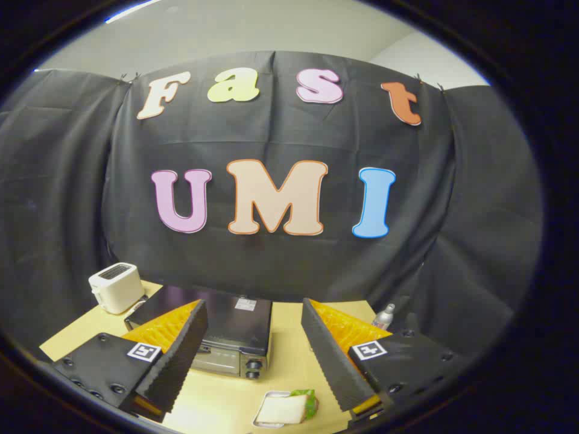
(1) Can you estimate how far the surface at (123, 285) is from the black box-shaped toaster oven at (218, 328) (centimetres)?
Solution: 46.8
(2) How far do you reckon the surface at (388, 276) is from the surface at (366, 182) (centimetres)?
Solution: 47.7
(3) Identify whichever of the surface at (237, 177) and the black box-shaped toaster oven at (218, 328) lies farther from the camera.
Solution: surface at (237, 177)
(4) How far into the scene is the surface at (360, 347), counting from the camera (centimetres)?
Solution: 6.7
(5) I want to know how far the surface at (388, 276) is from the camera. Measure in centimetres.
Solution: 77.2
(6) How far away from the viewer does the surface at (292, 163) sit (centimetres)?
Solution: 67.7
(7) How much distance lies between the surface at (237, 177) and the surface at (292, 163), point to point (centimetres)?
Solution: 20.3
